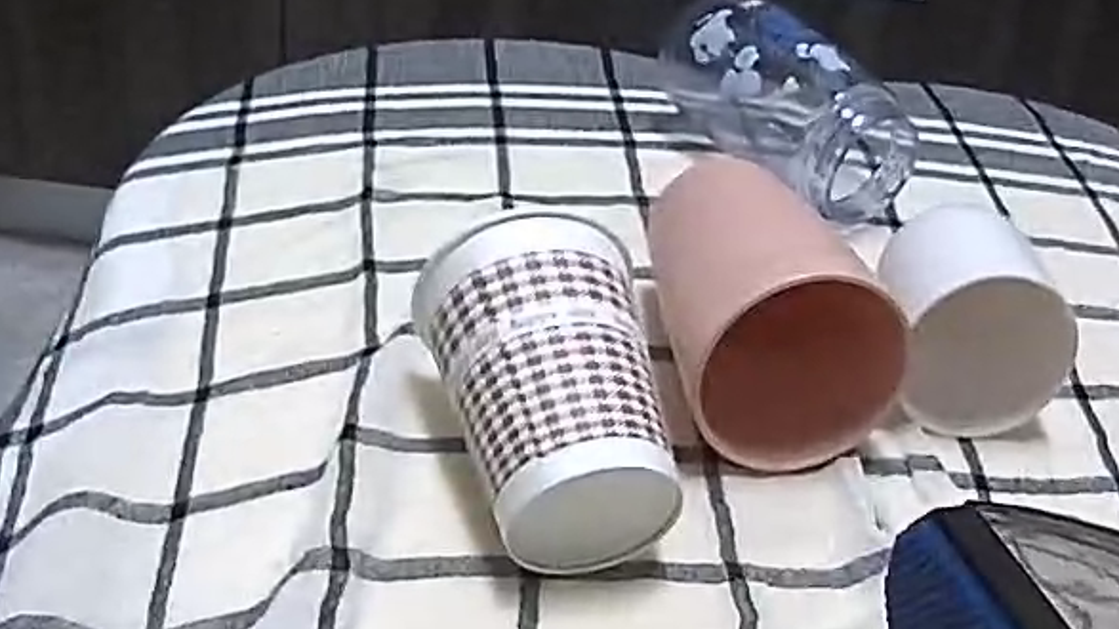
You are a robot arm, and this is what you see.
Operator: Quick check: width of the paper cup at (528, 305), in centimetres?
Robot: Probably around 5.6 centimetres.
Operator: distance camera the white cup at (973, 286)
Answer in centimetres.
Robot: I'd estimate 34.9 centimetres.
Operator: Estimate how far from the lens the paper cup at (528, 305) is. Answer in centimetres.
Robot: The paper cup at (528, 305) sits about 33.0 centimetres away.
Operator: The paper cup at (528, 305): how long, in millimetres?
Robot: It's about 106 millimetres long.
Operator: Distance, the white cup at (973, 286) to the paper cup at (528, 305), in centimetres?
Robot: Looks like 14.8 centimetres.
